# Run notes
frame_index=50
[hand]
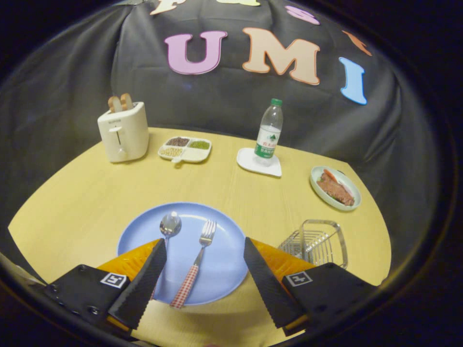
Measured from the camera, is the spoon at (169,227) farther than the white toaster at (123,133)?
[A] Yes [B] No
B
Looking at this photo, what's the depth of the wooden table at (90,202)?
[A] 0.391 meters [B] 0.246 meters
B
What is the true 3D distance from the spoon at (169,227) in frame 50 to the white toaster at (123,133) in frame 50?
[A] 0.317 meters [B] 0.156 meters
A
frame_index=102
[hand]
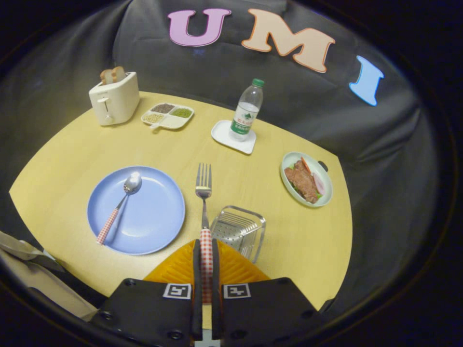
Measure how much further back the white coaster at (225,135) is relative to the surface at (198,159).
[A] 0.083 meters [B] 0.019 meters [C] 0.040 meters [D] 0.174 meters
A
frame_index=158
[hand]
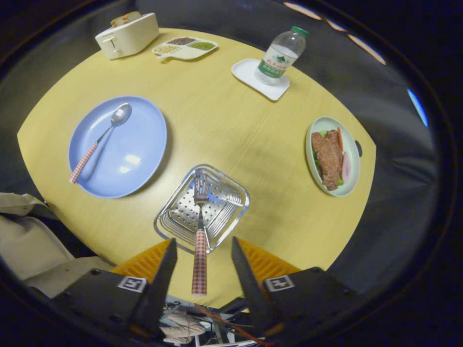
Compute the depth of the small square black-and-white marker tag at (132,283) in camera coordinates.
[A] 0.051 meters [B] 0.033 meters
A
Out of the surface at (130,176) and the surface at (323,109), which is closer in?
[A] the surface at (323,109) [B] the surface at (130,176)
B
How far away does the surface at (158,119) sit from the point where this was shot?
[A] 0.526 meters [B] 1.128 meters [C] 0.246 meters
C
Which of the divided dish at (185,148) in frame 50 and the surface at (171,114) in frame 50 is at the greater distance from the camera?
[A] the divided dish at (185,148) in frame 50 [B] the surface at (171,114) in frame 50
B
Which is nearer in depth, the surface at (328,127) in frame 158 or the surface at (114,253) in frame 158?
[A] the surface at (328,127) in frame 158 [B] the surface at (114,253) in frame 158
B
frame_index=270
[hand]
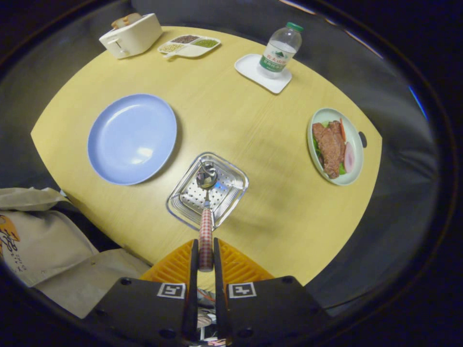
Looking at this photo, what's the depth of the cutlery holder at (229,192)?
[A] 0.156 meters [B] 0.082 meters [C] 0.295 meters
C
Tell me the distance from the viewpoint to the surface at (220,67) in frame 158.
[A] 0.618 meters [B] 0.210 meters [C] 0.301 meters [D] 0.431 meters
C
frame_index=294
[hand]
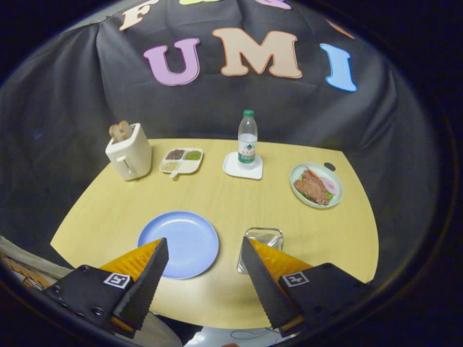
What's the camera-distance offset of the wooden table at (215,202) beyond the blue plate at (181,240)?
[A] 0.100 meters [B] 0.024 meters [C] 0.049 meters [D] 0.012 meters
A
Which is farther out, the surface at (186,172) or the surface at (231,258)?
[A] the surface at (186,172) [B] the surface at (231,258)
A
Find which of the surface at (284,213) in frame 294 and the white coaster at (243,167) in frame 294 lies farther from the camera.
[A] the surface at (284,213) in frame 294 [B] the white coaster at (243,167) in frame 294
B
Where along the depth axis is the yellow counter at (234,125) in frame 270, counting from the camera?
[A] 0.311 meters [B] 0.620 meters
A
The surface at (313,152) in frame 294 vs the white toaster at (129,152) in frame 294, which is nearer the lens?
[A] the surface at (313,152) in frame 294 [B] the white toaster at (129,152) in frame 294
B
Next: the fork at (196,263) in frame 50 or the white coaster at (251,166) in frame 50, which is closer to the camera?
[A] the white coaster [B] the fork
B
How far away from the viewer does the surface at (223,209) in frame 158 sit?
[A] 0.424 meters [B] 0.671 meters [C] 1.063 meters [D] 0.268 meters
D
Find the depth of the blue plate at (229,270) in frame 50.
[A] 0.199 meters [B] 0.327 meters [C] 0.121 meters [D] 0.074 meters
A
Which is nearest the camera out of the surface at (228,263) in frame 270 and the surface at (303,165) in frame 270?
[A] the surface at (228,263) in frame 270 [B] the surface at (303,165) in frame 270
A
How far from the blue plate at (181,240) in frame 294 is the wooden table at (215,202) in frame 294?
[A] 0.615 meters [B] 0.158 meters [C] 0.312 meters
B
